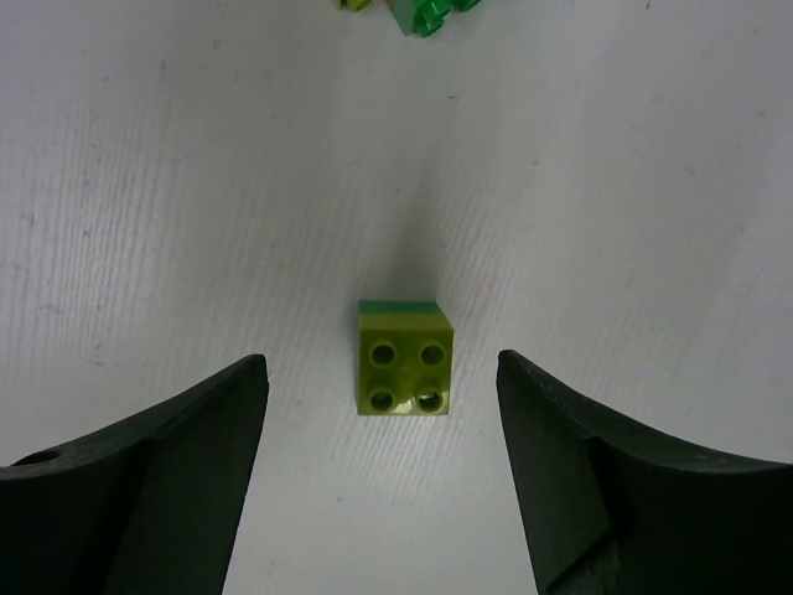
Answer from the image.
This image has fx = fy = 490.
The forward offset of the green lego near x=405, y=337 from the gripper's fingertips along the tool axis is 1.5cm.
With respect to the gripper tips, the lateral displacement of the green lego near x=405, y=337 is 0.7cm to the right.
